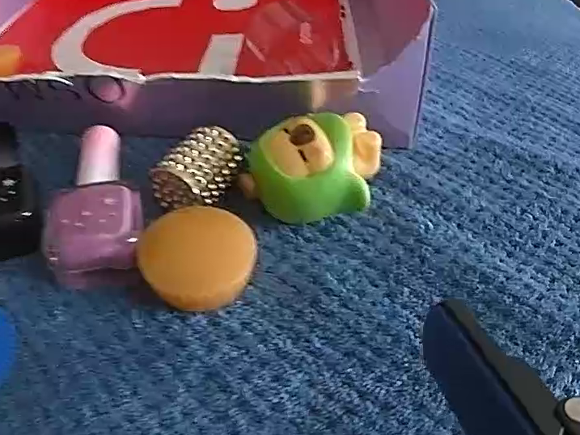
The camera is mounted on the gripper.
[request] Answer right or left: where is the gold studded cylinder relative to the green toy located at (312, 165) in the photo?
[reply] left
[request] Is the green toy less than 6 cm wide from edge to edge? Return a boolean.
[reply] true
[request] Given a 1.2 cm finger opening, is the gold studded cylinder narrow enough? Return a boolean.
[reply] false
